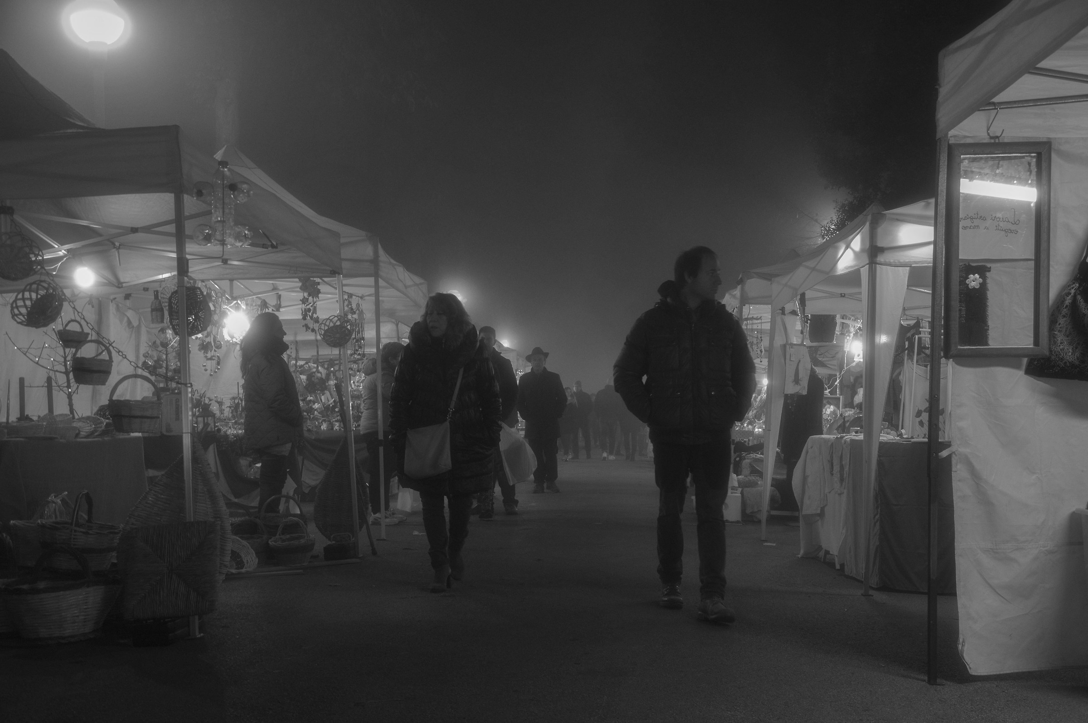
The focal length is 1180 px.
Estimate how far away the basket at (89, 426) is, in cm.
665.0
